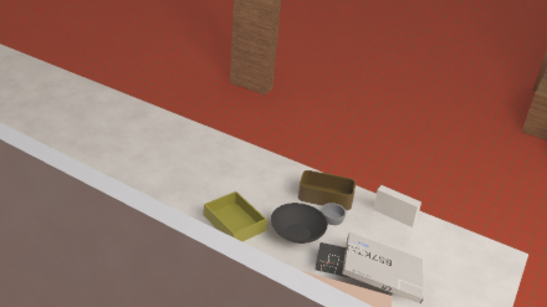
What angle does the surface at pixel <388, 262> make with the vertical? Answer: 79°.
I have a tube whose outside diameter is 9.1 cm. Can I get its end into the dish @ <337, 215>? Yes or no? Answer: No.
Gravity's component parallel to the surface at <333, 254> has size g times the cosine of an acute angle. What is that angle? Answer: 90°.
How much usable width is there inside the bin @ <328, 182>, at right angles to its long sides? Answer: 5.7 cm.
